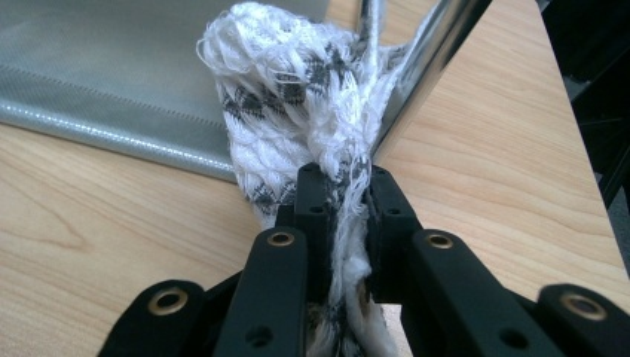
(1) Which one is closer to the lens, point <202, 128> or point <202, 281>, in this image?
Solution: point <202, 281>
(2) Check whether the distance from the camera to point <183, 208> exceeds 4 inches.
Solution: yes
(3) If I'm looking through this camera, how far away is point <40, 26> in inches?
Solution: 6.6 inches
